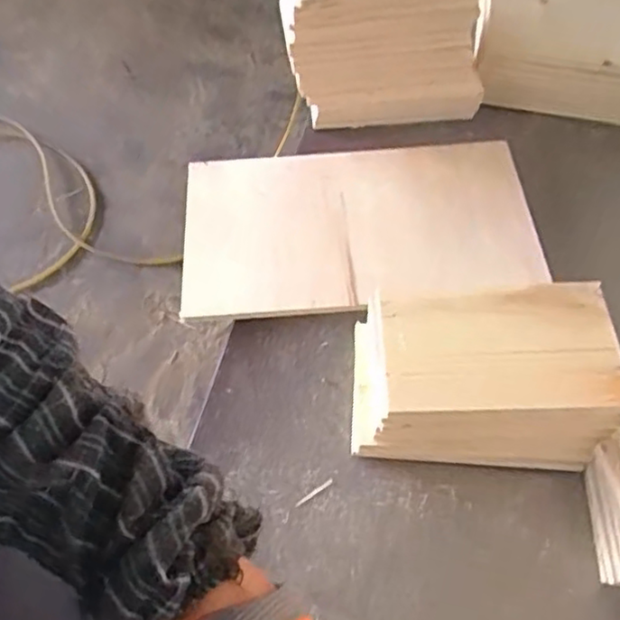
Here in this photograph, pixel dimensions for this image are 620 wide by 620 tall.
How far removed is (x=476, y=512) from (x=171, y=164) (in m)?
1.388

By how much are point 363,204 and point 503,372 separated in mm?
249

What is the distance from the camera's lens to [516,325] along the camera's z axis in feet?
1.781

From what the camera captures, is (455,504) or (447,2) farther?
(447,2)

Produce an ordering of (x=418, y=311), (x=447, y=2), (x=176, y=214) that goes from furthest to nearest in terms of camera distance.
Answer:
(x=176, y=214) → (x=447, y=2) → (x=418, y=311)

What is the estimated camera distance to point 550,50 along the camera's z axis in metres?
0.736

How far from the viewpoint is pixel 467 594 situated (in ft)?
1.680

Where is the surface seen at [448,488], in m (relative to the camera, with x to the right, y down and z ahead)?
(0.110, 0.142, 0.546)

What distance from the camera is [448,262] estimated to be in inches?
25.96

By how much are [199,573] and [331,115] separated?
557 mm

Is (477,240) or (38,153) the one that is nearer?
(477,240)

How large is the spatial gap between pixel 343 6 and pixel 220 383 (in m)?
0.358

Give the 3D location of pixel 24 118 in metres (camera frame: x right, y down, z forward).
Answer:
(-0.779, -0.523, 1.849)

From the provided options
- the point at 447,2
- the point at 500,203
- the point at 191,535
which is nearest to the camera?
the point at 191,535

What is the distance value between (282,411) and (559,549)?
0.798ft

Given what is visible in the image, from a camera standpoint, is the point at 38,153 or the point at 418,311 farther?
the point at 38,153

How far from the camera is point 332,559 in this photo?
51.6 cm

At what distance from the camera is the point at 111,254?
1641 millimetres

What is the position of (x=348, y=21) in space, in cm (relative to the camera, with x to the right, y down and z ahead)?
(3.6, -27.0, 63.5)

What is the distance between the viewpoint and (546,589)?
1.703 feet

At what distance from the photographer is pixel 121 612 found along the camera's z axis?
0.966ft

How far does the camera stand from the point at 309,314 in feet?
2.071

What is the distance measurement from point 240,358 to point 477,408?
0.219m
